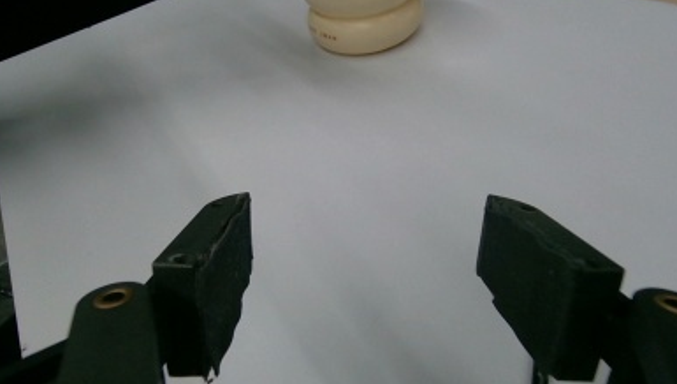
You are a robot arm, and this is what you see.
Input: How far away does the spot at (51, 268) sit from the point where this was shot?
Output: The spot at (51, 268) has a depth from the camera of 23.2 cm.
Input: How far is the spot at (556, 335) from where the picture was taken?
Output: The spot at (556, 335) sits 7.2 cm from the camera.
Input: Judging by depth only, is the spot at (591, 23) nearer to the viewer than the spot at (152, 13)?
Output: yes
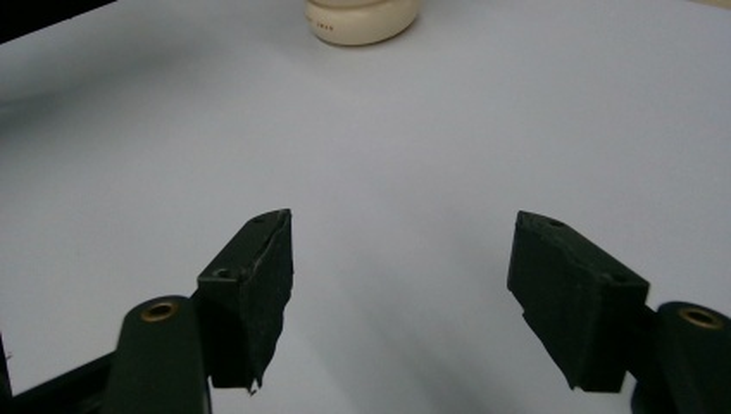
Input: How far away does the spot at (368, 50) sit from the point where this was shot?
Output: The spot at (368, 50) has a depth from the camera of 31.2 cm.
Input: How far is the spot at (192, 19) from where the picture was taken?
Output: The spot at (192, 19) sits 39.7 cm from the camera.
Input: Judging by depth only, is the spot at (650, 209) nearer to the viewer than the spot at (687, 50)?
Output: yes
